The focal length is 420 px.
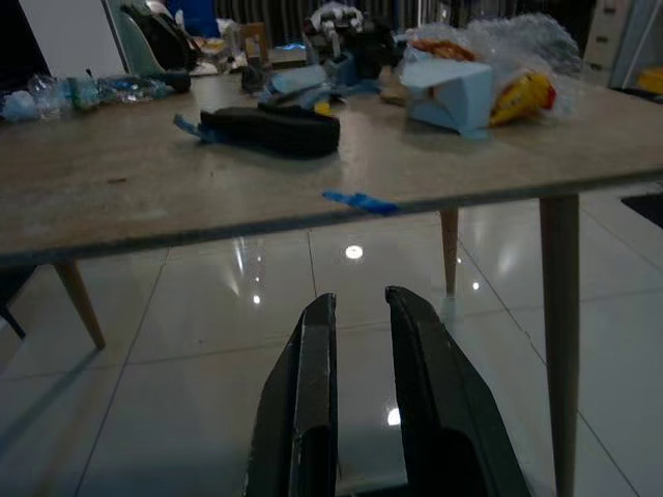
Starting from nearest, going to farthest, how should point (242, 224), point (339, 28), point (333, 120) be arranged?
point (242, 224), point (333, 120), point (339, 28)

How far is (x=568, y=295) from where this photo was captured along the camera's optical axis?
1.943 feet

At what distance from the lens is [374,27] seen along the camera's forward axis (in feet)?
2.383

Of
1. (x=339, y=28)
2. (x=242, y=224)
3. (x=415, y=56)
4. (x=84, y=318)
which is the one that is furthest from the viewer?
(x=84, y=318)

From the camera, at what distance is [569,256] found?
22.60 inches

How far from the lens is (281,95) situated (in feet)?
2.280

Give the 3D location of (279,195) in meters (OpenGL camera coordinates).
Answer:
(-0.054, 0.048, -0.425)

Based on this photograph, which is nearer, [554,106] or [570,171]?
[570,171]

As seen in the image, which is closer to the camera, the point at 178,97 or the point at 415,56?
the point at 415,56

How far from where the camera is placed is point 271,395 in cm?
7.3

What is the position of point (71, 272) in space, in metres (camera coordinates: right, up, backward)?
(-0.659, -0.076, -1.062)

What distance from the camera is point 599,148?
46.8cm

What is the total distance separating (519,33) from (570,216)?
25.6 cm

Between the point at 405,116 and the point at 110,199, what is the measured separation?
39.7cm

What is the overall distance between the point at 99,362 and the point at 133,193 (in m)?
0.990

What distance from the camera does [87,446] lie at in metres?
1.013

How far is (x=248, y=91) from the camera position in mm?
806

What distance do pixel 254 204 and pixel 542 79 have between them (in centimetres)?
37.2

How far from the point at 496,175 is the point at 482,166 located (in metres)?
0.026

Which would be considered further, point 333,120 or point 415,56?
point 415,56

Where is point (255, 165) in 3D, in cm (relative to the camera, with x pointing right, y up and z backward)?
(-9.2, 9.3, -50.3)

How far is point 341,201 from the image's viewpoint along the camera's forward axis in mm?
401

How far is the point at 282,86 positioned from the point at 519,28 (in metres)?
0.363
